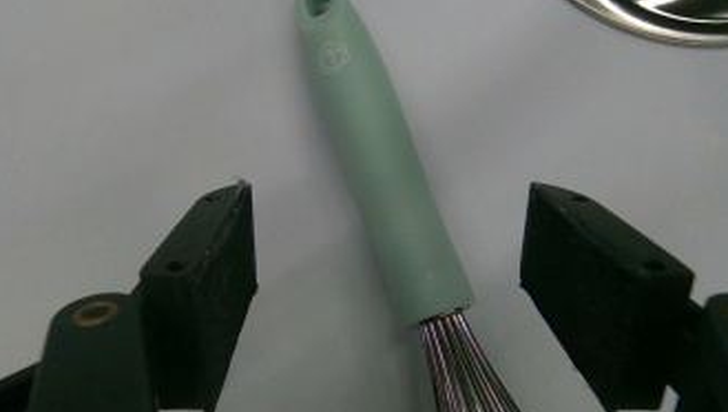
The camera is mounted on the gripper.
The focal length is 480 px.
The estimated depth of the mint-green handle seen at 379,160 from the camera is 0.144 m.
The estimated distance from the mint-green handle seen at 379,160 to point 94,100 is 0.108 m.
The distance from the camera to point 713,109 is 0.177 m.
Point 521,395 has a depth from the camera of 0.152 m.
